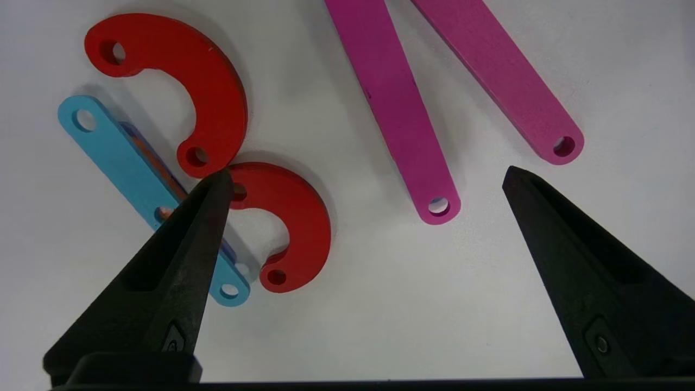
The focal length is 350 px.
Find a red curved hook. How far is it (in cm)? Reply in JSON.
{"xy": [280, 193], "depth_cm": 16.2}
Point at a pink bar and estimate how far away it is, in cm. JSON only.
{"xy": [462, 19], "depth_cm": 13.2}
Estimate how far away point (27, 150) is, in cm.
16.2
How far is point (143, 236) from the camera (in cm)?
18.0
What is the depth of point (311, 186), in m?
0.17
